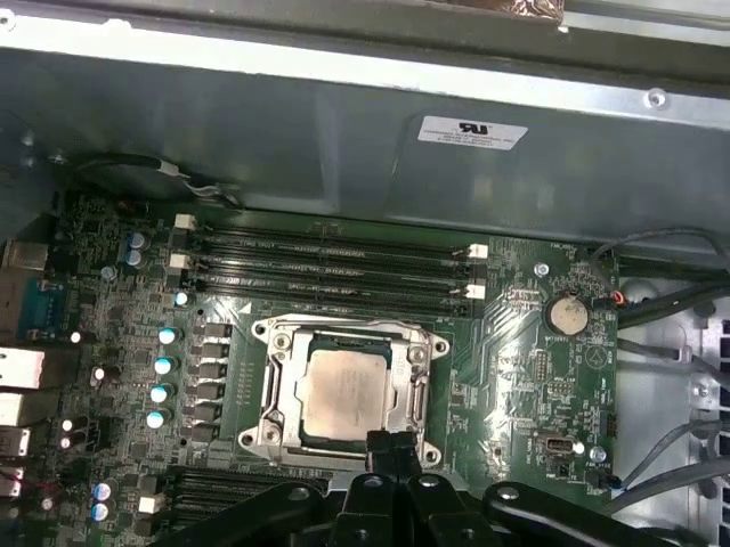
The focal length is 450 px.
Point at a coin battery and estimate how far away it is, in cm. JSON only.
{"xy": [565, 312], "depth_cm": 23.7}
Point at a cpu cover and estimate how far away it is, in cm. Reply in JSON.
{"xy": [281, 388], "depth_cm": 22.7}
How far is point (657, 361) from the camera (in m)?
0.258
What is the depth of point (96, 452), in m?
0.224
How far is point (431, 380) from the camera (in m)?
0.236
